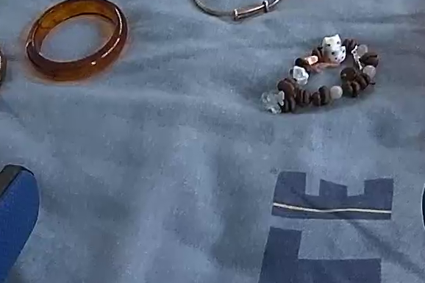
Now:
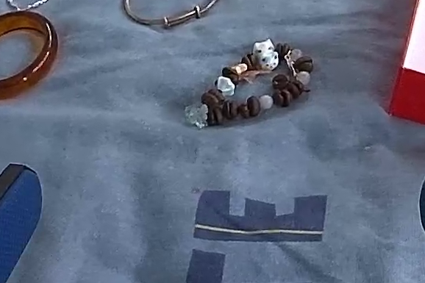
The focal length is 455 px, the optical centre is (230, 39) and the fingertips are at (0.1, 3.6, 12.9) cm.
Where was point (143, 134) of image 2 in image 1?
[221, 118]
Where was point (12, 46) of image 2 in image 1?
[79, 30]
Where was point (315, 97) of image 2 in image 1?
[380, 89]
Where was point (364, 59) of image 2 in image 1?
[424, 57]
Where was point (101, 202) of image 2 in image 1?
[181, 181]
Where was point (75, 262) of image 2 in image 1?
[153, 240]
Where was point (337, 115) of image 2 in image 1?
[400, 106]
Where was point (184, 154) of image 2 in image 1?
[261, 137]
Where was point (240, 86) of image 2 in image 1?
[312, 76]
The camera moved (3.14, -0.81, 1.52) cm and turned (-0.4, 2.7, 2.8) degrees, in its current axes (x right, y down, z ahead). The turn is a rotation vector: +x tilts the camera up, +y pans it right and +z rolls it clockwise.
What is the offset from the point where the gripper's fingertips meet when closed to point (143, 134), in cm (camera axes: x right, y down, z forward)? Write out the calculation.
Match in image 1: (221, 118)
Lens distortion: small
With the camera's turn undone = (221, 118) rotated by (0.4, -2.7, -2.8) degrees = (203, 116)
Disparity in x = 203 - 143 = 60 px
Pixels from centre = 203 - 230 = -27 px
Depth = (focal length × move right - pixels from centre × move ahead) / disparity = (455 × 3.14 - (-27) × 1.52) / 60 = (1428.7 - (-41.04)) / 60 = 1469.74 / 60 = 24.5 cm
Right of the camera ≈ -4.8 cm
Down from the camera ≈ 5.3 cm
From the fingertips = (right, down, depth) - fingertips = (-4.8, 5.3, 24.5) - (0.1, 3.6, 12.9) = (-4.9, 1.7, 11.6) cm
If I closed now, would that point be between the fingertips? no
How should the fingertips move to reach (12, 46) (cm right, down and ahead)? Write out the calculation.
Match in image 1: (79, 30)
Lens distortion: too large to triangulate
Depth by eye ≈ 29.8 cm
Right of the camera ≈ -15.6 cm
Down from the camera ≈ 0.5 cm
From the fingertips = (right, down, depth) - fingertips = (-15.6, 0.5, 29.8) - (0.1, 3.6, 12.9) = (-15.7, -3.1, 16.9) cm
If I closed now, would that point be between the fingertips? no
